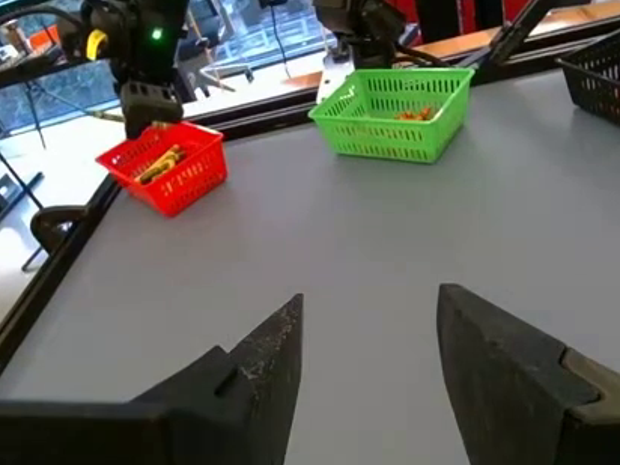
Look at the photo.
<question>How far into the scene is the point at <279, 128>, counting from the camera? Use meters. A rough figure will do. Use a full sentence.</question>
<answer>The estimated depth of the point at <279, 128> from the camera is 0.66 m.</answer>
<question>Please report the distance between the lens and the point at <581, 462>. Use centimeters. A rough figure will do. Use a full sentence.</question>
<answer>The point at <581, 462> appears at a camera distance of 5 cm.</answer>
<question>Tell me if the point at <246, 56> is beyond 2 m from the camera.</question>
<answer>Yes</answer>
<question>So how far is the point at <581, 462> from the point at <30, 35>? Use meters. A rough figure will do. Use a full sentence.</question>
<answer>As the crow flies, the point at <581, 462> to the point at <30, 35> is 2.61 m.</answer>
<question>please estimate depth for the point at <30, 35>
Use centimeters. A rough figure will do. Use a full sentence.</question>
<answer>In this image, the depth of the point at <30, 35> is roughly 214 cm.</answer>
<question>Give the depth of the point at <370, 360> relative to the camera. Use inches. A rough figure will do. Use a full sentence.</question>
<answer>The z-distance from the camera to the point at <370, 360> is 13 in.</answer>
